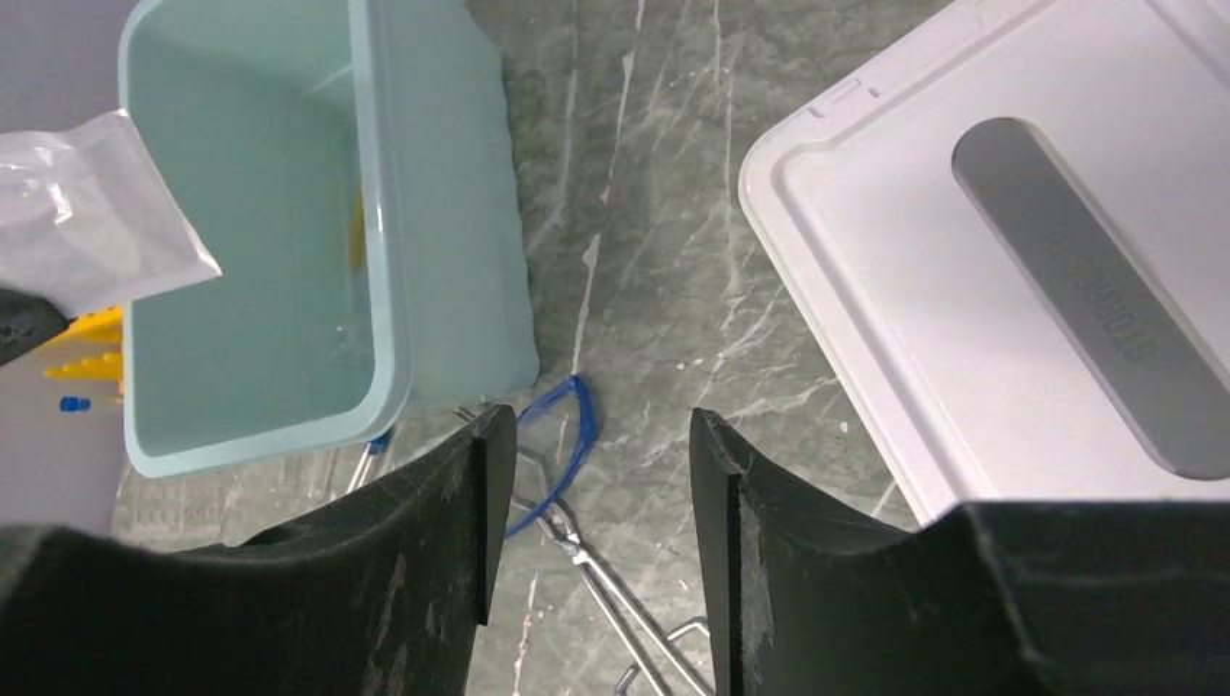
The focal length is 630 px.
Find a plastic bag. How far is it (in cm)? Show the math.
Position in the image: (100, 242)
Endpoints: (70, 131), (117, 303)
Apparent size = sqrt((117 - 70)**2 + (303 - 131)**2) = 178 px
Physical size ~ 5.4 cm
Depth = focal length * physical size / apparent size = 630 * 5.4 / 178 = 19.1 cm
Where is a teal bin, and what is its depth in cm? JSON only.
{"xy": [296, 97], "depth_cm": 46.2}
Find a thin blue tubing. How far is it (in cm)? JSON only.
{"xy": [570, 387], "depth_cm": 38.4}
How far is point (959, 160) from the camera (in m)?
0.28
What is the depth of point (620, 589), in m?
0.36
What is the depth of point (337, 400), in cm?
45.2
